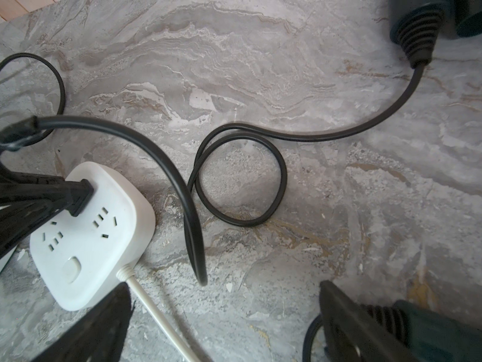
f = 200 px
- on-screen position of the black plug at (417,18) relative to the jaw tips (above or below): above
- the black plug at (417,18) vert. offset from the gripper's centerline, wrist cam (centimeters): up by 11.8
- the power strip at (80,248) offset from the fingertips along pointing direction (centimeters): 6.3
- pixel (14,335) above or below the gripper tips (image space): below
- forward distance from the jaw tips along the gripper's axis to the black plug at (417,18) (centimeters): 11.1
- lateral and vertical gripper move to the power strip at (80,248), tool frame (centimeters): left by 12.3, down by 3.6
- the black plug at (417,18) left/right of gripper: right
